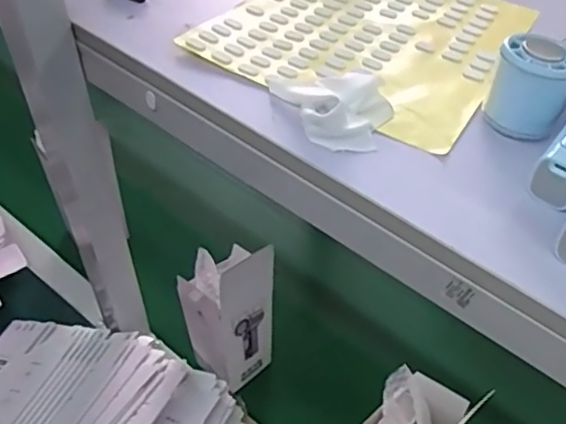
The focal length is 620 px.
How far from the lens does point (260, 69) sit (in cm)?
49.1

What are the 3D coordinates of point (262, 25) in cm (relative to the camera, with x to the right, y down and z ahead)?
(-1.8, -16.4, 54.0)

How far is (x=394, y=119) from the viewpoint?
45.3cm

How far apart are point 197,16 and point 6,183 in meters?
0.73

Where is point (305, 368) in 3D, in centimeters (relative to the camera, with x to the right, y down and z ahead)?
(3.6, 24.6, 98.4)

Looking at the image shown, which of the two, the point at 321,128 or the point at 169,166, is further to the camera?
the point at 169,166

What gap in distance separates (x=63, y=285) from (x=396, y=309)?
53.7cm

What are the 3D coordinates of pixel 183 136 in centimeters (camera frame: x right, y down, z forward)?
(-16.3, -12.5, 103.4)

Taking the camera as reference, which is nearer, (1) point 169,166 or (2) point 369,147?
(2) point 369,147

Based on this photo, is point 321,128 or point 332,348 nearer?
point 321,128

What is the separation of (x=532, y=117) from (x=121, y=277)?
30.05 inches

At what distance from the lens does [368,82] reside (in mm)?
456

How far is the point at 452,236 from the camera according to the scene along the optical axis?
383mm

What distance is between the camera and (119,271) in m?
1.02

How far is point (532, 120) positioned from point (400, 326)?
694 mm

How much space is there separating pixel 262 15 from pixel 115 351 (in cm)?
45.2

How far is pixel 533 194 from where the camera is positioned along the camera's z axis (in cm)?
39.9

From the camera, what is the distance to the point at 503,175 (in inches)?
16.42

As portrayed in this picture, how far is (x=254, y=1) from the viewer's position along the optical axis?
0.56m

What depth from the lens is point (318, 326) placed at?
102.7cm

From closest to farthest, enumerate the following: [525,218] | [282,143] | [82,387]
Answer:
[525,218] → [282,143] → [82,387]

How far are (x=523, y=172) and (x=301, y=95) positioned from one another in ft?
0.55

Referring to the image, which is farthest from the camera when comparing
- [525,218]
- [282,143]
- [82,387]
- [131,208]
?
[131,208]
